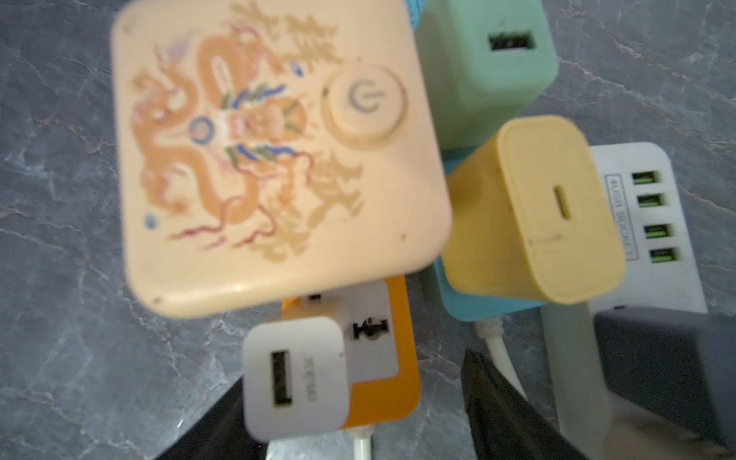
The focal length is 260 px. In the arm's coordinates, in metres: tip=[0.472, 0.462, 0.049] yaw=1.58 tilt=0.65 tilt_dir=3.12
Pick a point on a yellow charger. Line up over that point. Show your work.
Yellow charger: at (533, 215)
Where the gripper would land: (370, 372)
Offset right in the image ≈ 0.036 m
Offset up in the image ≈ 0.046 m
Image right, in the arm's axes = (cos(yaw), sin(yaw)) = (cos(1.58), sin(1.58)) = (-0.009, 1.000)
Image up, in the arm's axes = (-sin(yaw), cos(yaw)) = (-1.000, -0.009)
Move = offset right · image right + offset up · image up = 0.036 · (-0.009, 1.000) + 0.046 · (-1.000, -0.009) = (-0.046, 0.036) m
New position = tip + move = (0.472, 0.462) + (-0.046, 0.036) = (0.426, 0.498) m
Length of the move = √((-0.046)² + 0.036²) = 0.058 m
Lined up already (within 0.02 m)? 0.058 ≥ 0.02, so no
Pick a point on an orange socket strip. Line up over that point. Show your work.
Orange socket strip: at (397, 390)
Where the gripper would land: (370, 372)
Offset right in the image ≈ 0.010 m
Offset up in the image ≈ -0.003 m
Image right, in the arm's axes = (cos(yaw), sin(yaw)) = (cos(1.58), sin(1.58)) = (-0.009, 1.000)
Image up, in the arm's axes = (-sin(yaw), cos(yaw)) = (-1.000, -0.009)
Move = offset right · image right + offset up · image up = 0.010 · (-0.009, 1.000) + (-0.003) · (-1.000, -0.009) = (0.003, 0.010) m
New position = tip + move = (0.472, 0.462) + (0.003, 0.010) = (0.475, 0.472) m
Length of the move = √(0.003² + 0.010²) = 0.010 m
Lined up already (within 0.02 m)? 0.010 < 0.02, so yes
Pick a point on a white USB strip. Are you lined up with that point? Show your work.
White USB strip: at (644, 223)
Where the gripper would land: (370, 372)
Offset right in the image ≈ 0.113 m
Offset up in the image ≈ 0.054 m
Image right, in the arm's axes = (cos(yaw), sin(yaw)) = (cos(1.58), sin(1.58)) = (-0.009, 1.000)
Image up, in the arm's axes = (-sin(yaw), cos(yaw)) = (-1.000, -0.009)
Move = offset right · image right + offset up · image up = 0.113 · (-0.009, 1.000) + 0.054 · (-1.000, -0.009) = (-0.055, 0.113) m
New position = tip + move = (0.472, 0.462) + (-0.055, 0.113) = (0.417, 0.575) m
Length of the move = √((-0.055)² + 0.113²) = 0.126 m
Lined up (within 0.02 m)? 0.126 ≥ 0.02, so no
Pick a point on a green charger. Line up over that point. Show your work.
Green charger: at (485, 75)
Where the gripper would land: (370, 372)
Offset right in the image ≈ 0.028 m
Offset up in the image ≈ 0.080 m
Image right, in the arm's axes = (cos(yaw), sin(yaw)) = (cos(1.58), sin(1.58)) = (-0.009, 1.000)
Image up, in the arm's axes = (-sin(yaw), cos(yaw)) = (-1.000, -0.009)
Move = offset right · image right + offset up · image up = 0.028 · (-0.009, 1.000) + 0.080 · (-1.000, -0.009) = (-0.080, 0.027) m
New position = tip + move = (0.472, 0.462) + (-0.080, 0.027) = (0.392, 0.489) m
Length of the move = √((-0.080)² + 0.027²) = 0.084 m
Lined up already (within 0.02 m)? 0.084 ≥ 0.02, so no
